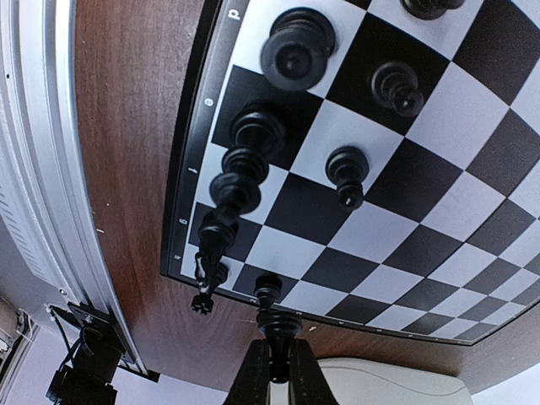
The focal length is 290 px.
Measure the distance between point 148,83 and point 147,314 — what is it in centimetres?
23.4

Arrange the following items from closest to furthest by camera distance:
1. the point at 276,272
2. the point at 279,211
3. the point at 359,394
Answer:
1. the point at 279,211
2. the point at 276,272
3. the point at 359,394

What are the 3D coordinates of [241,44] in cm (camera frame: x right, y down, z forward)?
(-1.0, -4.8, 7.9)

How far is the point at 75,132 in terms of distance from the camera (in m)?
0.125

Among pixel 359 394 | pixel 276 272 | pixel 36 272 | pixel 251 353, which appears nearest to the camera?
pixel 251 353

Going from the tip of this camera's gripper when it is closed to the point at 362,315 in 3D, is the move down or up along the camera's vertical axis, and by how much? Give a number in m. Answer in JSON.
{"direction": "down", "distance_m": 0.020}

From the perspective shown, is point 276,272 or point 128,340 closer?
point 276,272

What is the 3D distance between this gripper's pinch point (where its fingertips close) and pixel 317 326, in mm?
143

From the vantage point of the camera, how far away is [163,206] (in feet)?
0.496

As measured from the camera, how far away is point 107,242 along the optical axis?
0.605 ft

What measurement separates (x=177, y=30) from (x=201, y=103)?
0.105 feet

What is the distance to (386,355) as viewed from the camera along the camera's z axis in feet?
0.843

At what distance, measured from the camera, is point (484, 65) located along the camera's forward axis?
69 millimetres

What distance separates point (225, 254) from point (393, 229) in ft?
0.273

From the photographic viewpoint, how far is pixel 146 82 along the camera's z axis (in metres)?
0.105

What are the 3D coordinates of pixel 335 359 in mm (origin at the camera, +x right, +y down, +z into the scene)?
(61, 160, 254)

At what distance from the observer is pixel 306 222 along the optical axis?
0.123m

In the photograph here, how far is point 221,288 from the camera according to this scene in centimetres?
16.7

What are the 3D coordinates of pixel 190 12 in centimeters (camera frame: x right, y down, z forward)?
(-3.1, -6.9, 8.6)

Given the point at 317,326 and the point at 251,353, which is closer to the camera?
the point at 251,353

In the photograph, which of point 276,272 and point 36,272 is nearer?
point 276,272

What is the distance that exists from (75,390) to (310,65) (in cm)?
38.6

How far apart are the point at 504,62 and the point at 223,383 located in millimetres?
519

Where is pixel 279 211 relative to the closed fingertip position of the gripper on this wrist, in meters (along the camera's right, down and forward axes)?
(0.000, -0.050, 0.029)

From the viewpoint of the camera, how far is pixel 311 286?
154 millimetres

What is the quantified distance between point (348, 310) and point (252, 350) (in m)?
0.104

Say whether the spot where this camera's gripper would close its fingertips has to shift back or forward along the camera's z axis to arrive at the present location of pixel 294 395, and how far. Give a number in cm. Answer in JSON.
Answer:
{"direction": "back", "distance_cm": 2.9}
